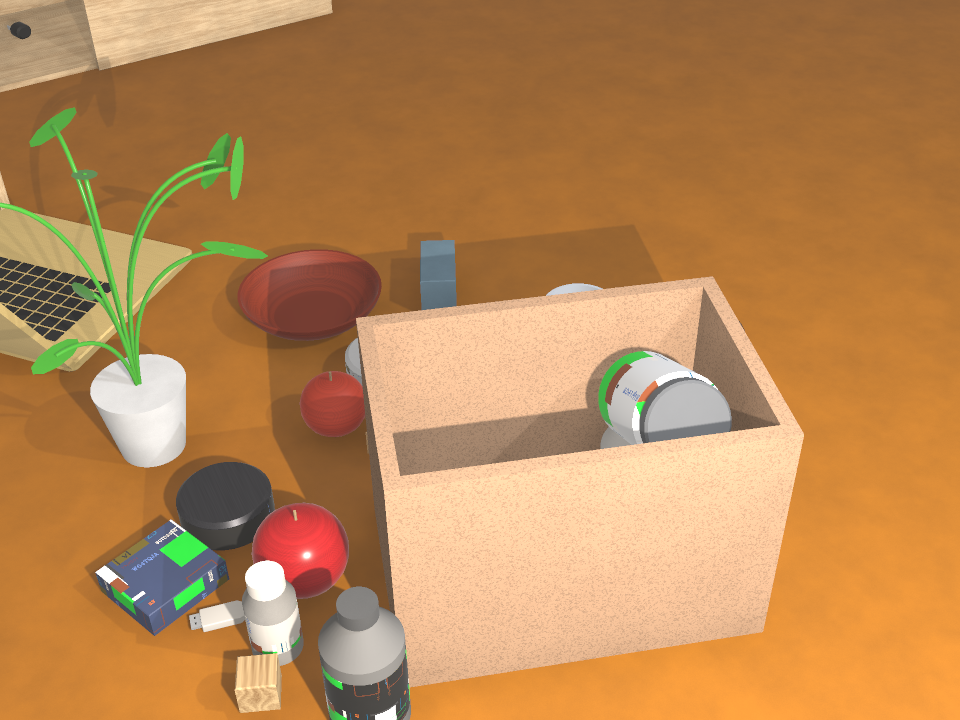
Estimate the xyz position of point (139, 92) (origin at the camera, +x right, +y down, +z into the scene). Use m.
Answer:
(-0.504, -0.396, 1.781)

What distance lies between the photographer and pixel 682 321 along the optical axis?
3.331 ft

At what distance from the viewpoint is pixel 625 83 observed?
70.11 inches

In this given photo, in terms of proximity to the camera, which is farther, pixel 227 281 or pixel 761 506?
pixel 227 281

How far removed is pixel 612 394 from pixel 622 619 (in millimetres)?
178

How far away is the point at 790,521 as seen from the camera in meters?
1.087

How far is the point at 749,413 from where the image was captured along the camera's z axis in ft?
3.028

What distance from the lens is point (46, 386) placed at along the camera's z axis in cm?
125.2

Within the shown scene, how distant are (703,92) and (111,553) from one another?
110.2cm

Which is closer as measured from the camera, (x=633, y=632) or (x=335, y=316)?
(x=633, y=632)

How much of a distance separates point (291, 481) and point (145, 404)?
0.152 m

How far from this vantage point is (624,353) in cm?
102.6

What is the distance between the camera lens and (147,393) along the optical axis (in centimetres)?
111.7

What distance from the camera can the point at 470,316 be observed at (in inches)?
38.28

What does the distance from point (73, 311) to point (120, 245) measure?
13.5 cm

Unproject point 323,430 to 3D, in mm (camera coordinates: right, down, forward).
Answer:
(-151, 68, 1156)

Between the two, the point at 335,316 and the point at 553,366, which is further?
the point at 335,316
